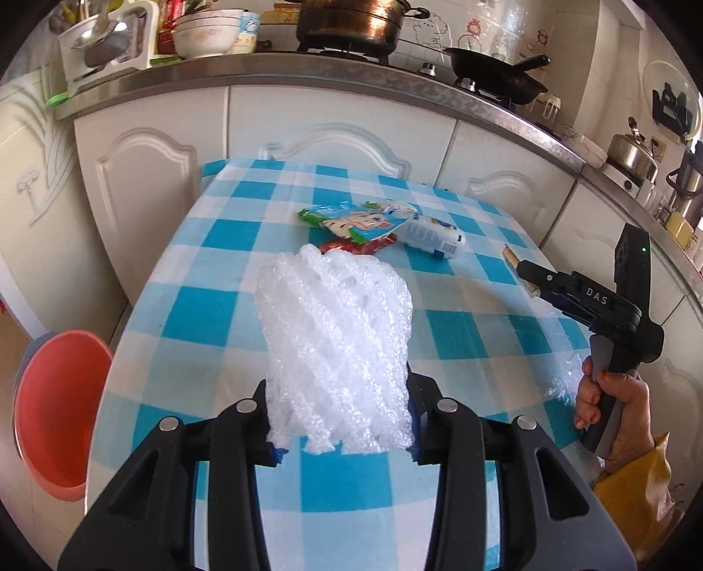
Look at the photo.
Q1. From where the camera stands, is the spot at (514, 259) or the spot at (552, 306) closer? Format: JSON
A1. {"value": "spot at (514, 259)"}

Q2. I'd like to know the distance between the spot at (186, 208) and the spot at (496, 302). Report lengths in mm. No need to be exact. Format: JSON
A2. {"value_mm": 584}

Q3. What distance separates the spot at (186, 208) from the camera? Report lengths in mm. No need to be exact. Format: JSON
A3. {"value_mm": 483}

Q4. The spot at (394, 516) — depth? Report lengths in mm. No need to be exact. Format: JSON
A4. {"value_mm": 120}

